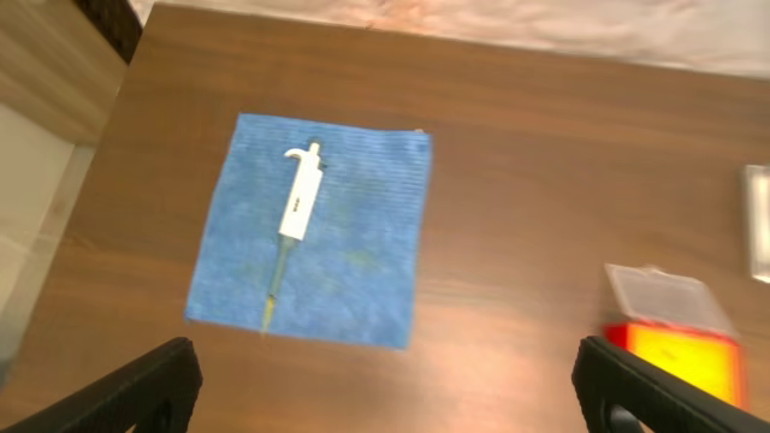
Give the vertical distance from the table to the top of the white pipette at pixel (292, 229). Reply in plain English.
Measured up from the table, the highest point of the white pipette at pixel (292, 229) is at 2.4 centimeters.
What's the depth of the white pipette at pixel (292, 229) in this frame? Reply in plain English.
The white pipette at pixel (292, 229) has a depth from the camera of 51.8 centimeters.
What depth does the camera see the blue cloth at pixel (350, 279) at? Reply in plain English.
The image puts the blue cloth at pixel (350, 279) at a depth of 51.7 centimeters.
